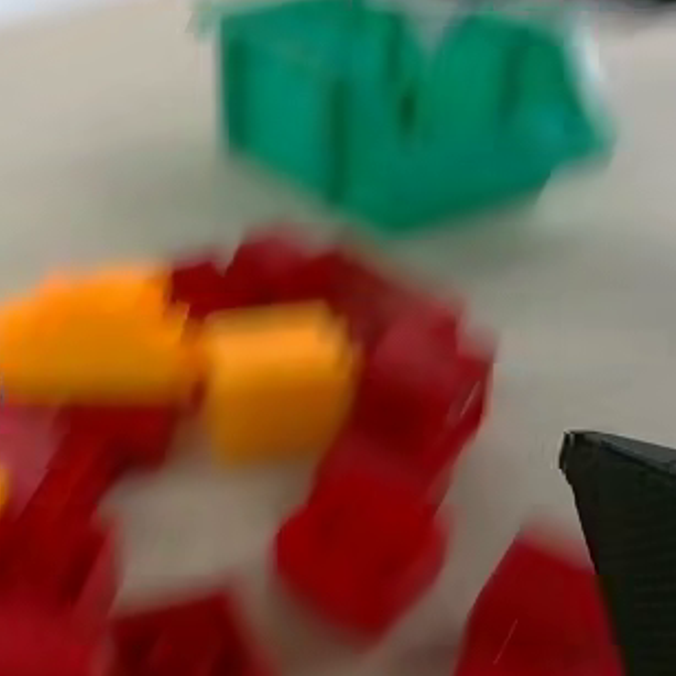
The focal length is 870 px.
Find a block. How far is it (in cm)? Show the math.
Pixel: (282, 364)
Edge pixels: (205, 383), (355, 383)
Size in pixels = 355 - 205 = 150 px
True size ≈ 4.0 cm
Depth = focal length · true size / size in pixels = 870 · 4.0 / 150 = 23.2 cm
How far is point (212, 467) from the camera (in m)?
0.243
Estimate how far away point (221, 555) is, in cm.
21.5
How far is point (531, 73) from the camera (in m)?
0.369
